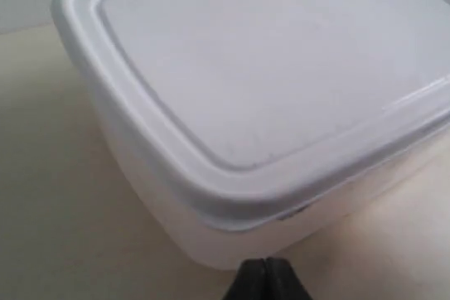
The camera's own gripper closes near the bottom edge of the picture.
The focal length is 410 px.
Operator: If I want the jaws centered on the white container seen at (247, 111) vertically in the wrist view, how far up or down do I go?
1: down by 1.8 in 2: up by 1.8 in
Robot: 2
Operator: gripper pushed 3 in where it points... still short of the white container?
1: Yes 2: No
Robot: 2
